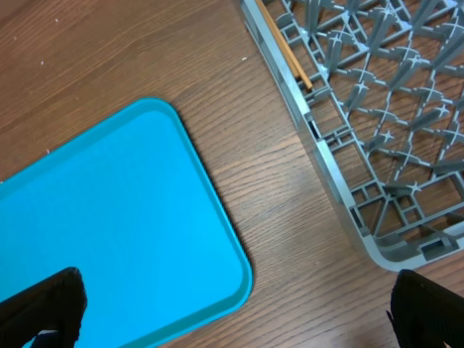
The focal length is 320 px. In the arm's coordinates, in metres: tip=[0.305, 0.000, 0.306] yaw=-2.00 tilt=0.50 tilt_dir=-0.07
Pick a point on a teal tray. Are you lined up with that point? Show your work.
Teal tray: pixel (111, 210)
Going straight down, the gripper lands at: (285, 206)
Offset right in the image ≈ -0.243 m
Offset up in the image ≈ -0.012 m
Image right, in the arm's axes = (cos(yaw), sin(yaw)) = (cos(-2.00), sin(-2.00)) = (-0.416, -0.909)
Image up, in the arm's axes = (-sin(yaw), cos(yaw)) = (0.909, -0.416)
Move = offset right · image right + offset up · image up = -0.243 · (-0.416, -0.909) + (-0.012) · (0.909, -0.416) = (0.090, 0.226) m
New position = tip + move = (0.305, 0.000) + (0.090, 0.226) = (0.395, 0.226) m
Distance to move = √(0.090² + 0.226²) = 0.243 m
Lined up (within 0.02 m)? 0.243 ≥ 0.02, so no
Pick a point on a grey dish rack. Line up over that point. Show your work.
Grey dish rack: pixel (448, 148)
Going straight down, the gripper lands at: (285, 206)
Offset right in the image ≈ 0.182 m
Offset up in the image ≈ 0.069 m
Image right, in the arm's axes = (cos(yaw), sin(yaw)) = (cos(-2.00), sin(-2.00)) = (-0.416, -0.909)
Image up, in the arm's axes = (-sin(yaw), cos(yaw)) = (0.909, -0.416)
Move = offset right · image right + offset up · image up = 0.182 · (-0.416, -0.909) + 0.069 · (0.909, -0.416) = (-0.013, -0.194) m
New position = tip + move = (0.305, 0.000) + (-0.013, -0.194) = (0.292, -0.194) m
Distance to move = √((-0.013)² + (-0.194)²) = 0.194 m
Lined up already (within 0.02 m)? 0.194 ≥ 0.02, so no
